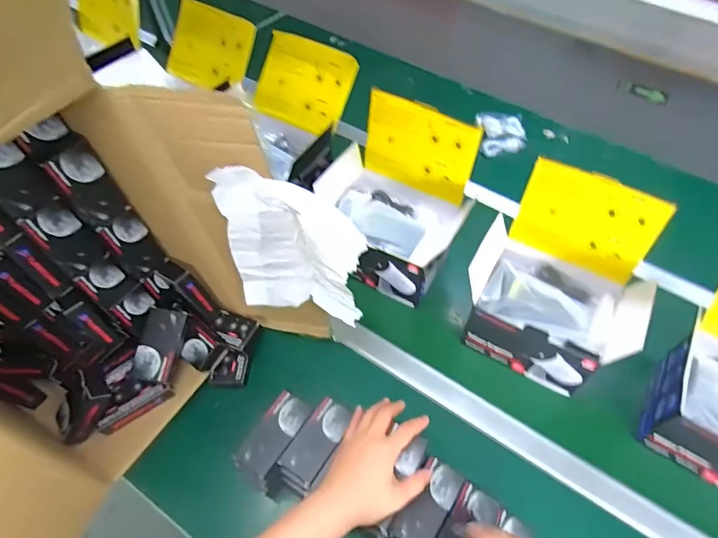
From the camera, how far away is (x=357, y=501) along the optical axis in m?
0.448

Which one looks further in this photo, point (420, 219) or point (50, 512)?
point (420, 219)

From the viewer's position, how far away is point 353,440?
516 mm

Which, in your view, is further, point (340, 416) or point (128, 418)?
point (128, 418)

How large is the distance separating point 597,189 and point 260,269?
1.617 ft

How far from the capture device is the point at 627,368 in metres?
0.800

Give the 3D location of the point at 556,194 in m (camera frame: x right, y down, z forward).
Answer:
(0.303, -0.114, 0.658)

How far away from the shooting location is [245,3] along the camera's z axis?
1256 mm

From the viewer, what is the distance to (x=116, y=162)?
1.852ft

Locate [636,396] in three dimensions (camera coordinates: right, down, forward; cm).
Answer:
(51.6, 23.7, 78.7)

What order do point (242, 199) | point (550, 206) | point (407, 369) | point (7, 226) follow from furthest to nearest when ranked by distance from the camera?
point (407, 369) > point (550, 206) > point (7, 226) > point (242, 199)

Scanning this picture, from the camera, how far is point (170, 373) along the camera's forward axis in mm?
707

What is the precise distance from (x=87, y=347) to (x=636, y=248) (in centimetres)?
85.6

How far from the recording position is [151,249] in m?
0.677

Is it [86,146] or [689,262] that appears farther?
[689,262]

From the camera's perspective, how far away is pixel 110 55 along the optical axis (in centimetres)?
95.8

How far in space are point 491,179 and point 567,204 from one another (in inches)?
15.95

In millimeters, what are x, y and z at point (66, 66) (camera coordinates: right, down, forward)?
(-225, -158, 374)

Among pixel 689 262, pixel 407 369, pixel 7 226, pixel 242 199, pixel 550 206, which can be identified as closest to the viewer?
pixel 242 199

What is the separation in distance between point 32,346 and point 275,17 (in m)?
1.080

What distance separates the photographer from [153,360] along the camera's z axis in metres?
0.681

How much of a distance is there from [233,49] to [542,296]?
0.752 m

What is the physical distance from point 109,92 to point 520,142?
85.5 centimetres
